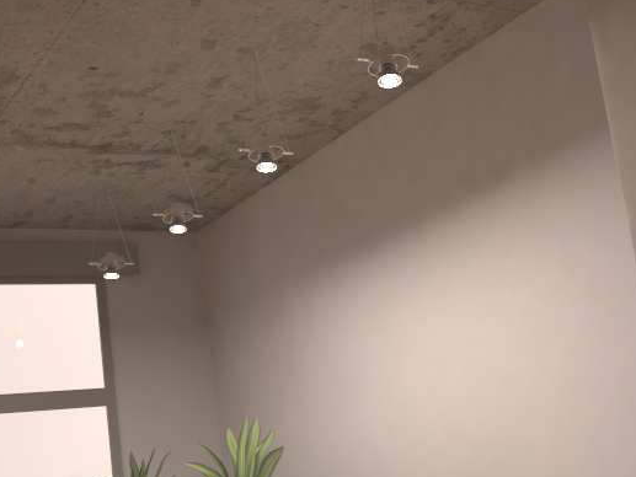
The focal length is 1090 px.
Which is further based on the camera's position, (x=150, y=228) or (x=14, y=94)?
(x=150, y=228)

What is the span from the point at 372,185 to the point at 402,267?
17.7 inches

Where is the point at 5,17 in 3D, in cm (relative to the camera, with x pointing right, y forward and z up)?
(-103, 368, 73)

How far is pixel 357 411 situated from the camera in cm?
505

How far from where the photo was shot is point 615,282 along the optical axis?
3.67 m

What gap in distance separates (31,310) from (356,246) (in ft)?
6.42

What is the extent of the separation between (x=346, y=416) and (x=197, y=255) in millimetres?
1813

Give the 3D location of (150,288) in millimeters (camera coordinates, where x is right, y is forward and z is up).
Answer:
(-962, 6339, -290)

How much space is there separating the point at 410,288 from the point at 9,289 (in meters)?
2.38

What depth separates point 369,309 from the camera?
16.3ft

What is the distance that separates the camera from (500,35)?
422 centimetres

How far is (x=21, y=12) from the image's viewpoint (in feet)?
12.0

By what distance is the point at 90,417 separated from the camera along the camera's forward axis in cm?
594

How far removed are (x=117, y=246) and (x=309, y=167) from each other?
4.62 feet

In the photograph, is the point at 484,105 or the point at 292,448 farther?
the point at 292,448

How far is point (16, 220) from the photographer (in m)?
5.91

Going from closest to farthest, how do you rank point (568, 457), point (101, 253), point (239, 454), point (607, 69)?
1. point (607, 69)
2. point (568, 457)
3. point (239, 454)
4. point (101, 253)

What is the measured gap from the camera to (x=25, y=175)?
5.22 metres

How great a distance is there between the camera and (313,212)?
5.43m

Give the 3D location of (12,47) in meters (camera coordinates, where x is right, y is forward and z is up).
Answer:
(-1.06, 3.90, 0.67)

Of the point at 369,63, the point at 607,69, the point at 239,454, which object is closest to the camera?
the point at 607,69

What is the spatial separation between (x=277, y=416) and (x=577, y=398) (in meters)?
2.24

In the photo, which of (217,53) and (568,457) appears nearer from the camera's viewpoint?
(568,457)
